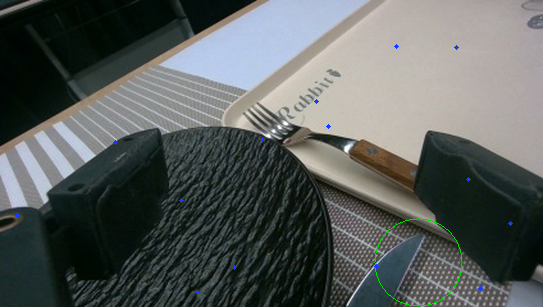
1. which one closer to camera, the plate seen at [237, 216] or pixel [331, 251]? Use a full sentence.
Of the plate seen at [237, 216] and pixel [331, 251], the lower depth value goes to pixel [331, 251].
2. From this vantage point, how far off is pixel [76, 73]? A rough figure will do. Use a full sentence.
In this image, the depth of pixel [76, 73] is roughly 147 centimeters.
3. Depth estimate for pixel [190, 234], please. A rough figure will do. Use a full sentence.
The estimated depth of pixel [190, 234] from the camera is 16 centimeters.
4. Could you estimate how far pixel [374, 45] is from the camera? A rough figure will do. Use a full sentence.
The distance between the camera and pixel [374, 45] comes out to 30 centimeters.
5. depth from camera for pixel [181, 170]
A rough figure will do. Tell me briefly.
The range from the camera to pixel [181, 170] is 20 centimeters.
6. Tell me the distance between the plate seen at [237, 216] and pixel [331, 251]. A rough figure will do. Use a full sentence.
The plate seen at [237, 216] and pixel [331, 251] sit about 6 centimeters from each other.
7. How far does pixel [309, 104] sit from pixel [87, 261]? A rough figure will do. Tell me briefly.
The distance of pixel [87, 261] from pixel [309, 104] is about 21 centimeters.
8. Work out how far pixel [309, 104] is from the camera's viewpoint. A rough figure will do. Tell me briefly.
From the lens, pixel [309, 104] is about 24 centimeters away.
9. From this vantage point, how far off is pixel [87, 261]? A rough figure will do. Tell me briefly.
The distance between the lens and pixel [87, 261] is 6 centimeters.
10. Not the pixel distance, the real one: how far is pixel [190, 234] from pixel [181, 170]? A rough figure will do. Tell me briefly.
The distance of pixel [190, 234] from pixel [181, 170] is about 5 centimeters.
